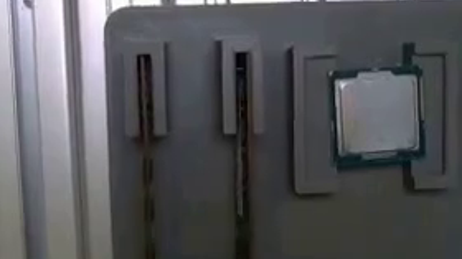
**With pixel x increasing to the right, is the image centre's x minus the grey parts tray located at (403, 244)'s x-coordinate negative or positive?**
Negative

**Would the processor chip located at (377, 124) get closer to the centre if the camera's view shifted left?**
No

